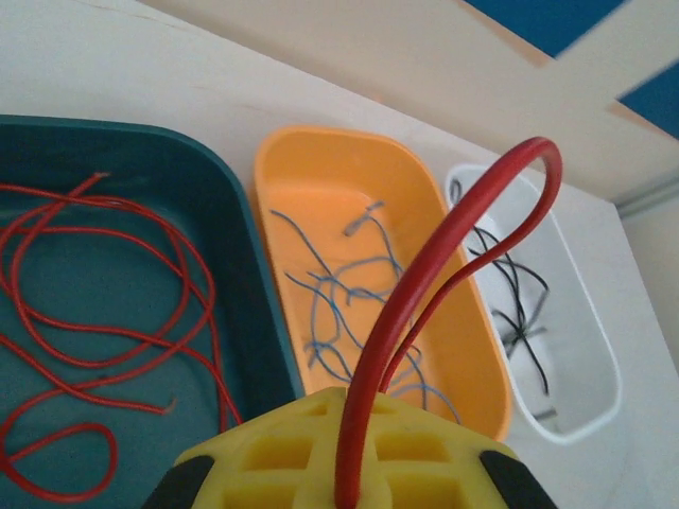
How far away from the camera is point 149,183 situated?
257mm

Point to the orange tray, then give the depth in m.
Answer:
[319, 170], 0.338 m

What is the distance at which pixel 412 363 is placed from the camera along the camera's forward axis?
0.339 metres

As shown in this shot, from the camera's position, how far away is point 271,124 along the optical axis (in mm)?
363

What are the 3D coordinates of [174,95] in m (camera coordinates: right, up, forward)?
(-0.129, 0.123, 0.322)

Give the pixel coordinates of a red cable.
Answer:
[456,228]

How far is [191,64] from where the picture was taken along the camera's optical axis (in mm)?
342

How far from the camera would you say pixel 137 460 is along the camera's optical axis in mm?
219

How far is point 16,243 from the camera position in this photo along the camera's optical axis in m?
0.226

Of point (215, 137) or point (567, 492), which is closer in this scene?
point (215, 137)

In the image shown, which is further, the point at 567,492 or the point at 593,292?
the point at 593,292

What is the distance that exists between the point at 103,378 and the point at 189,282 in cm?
7.2

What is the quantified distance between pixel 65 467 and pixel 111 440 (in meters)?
0.022

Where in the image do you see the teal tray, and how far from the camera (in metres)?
(246, 265), 0.241 metres

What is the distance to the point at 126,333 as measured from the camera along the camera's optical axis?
0.773ft

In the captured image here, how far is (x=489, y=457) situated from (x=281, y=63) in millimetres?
409

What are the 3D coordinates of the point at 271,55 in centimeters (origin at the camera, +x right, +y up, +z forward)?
(-6.7, 19.3, 40.4)

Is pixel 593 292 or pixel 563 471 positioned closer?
pixel 563 471

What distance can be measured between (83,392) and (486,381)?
26.1cm

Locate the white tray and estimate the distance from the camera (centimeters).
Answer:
(594, 366), 39.8 centimeters

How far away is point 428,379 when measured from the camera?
0.340 m
